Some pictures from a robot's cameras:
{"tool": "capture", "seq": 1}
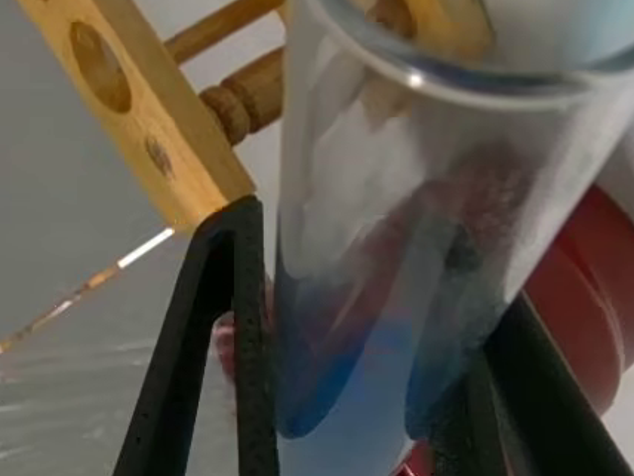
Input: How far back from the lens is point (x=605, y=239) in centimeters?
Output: 23.8 cm
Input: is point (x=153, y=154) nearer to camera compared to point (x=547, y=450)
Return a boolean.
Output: false
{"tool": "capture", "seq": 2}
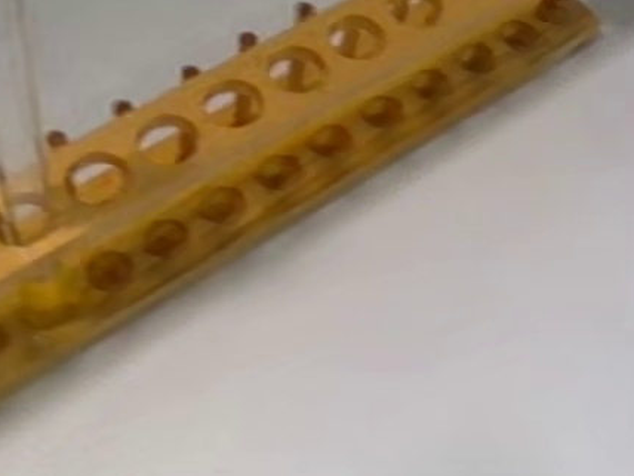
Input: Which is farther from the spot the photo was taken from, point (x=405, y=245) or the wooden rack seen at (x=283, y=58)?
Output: point (x=405, y=245)
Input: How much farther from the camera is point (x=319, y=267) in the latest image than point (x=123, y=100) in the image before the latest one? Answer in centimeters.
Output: 20.7 cm
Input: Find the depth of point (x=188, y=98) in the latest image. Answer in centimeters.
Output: 35.1 cm
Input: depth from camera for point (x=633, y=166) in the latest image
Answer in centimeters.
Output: 47.0 cm
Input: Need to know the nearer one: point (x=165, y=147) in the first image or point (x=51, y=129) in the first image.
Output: point (x=165, y=147) in the first image
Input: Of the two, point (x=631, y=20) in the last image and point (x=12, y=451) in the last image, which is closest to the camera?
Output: point (x=12, y=451) in the last image
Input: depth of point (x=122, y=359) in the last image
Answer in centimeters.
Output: 39.2 cm
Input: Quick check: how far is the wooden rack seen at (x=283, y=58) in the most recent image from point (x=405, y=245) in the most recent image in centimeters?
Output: 10.9 cm
